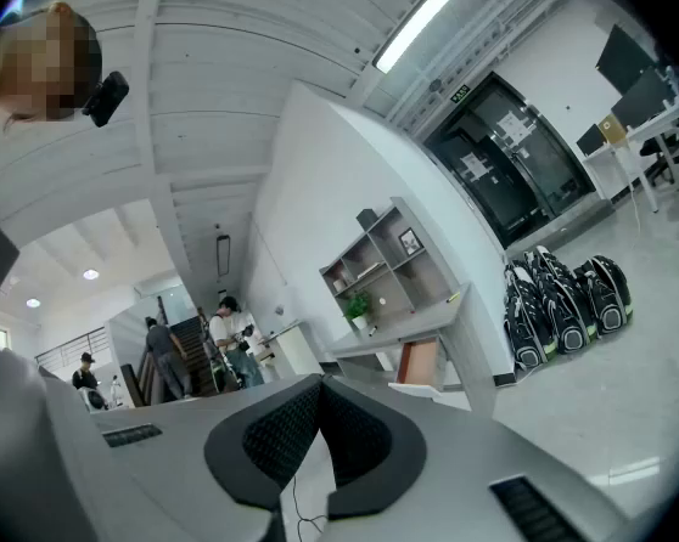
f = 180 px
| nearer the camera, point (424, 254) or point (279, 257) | point (424, 254) |
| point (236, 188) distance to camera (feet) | 6.9 |
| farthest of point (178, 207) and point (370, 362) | point (178, 207) |
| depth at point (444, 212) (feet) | 3.7 |
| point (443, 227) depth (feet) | 3.1 |
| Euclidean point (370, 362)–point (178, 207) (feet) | 9.0 |
